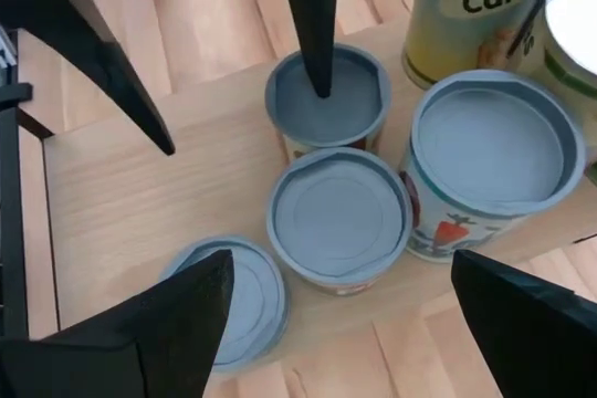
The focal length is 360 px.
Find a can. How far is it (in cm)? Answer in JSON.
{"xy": [339, 222], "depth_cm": 16.3}
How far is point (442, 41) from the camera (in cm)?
21.2
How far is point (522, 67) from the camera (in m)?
0.159
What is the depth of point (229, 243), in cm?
18.6
